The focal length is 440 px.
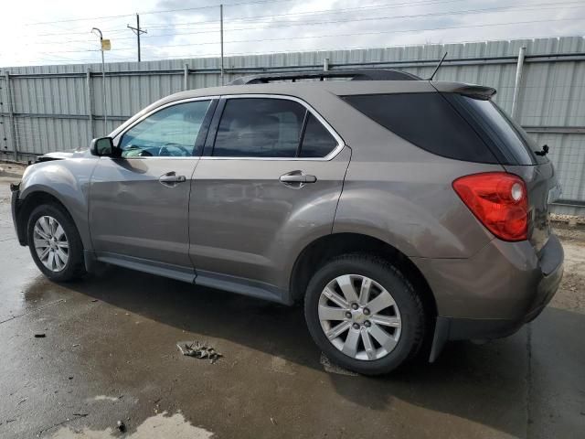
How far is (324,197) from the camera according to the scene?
8.88 ft

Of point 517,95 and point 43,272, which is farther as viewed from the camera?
point 517,95

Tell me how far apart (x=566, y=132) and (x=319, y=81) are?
6.09m

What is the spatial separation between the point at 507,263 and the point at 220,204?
1.86m

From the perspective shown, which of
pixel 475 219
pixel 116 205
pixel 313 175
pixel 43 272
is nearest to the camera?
pixel 475 219

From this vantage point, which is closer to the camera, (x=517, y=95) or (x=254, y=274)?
(x=254, y=274)

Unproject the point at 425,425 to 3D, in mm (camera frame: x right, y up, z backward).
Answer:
(720, -1116, -2385)

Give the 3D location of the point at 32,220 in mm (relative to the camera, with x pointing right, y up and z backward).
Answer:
(-2542, -13, -4305)

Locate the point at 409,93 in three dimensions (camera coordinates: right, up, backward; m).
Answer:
(0.70, 0.75, -2.64)

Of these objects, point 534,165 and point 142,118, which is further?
point 142,118

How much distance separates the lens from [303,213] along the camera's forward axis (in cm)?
277

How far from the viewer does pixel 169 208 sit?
3.38 metres

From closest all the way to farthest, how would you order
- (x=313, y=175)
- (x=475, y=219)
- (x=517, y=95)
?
(x=475, y=219) → (x=313, y=175) → (x=517, y=95)

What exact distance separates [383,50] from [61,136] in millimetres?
9550

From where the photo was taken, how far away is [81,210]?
3.91m

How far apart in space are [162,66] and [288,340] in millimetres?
9149

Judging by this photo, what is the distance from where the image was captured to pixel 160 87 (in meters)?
10.7

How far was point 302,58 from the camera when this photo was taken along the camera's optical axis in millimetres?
9047

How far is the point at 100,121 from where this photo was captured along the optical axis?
39.4 feet

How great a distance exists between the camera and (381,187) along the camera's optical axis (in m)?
2.55

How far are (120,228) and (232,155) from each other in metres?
1.27

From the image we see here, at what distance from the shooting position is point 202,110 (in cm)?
342

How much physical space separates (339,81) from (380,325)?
159 centimetres
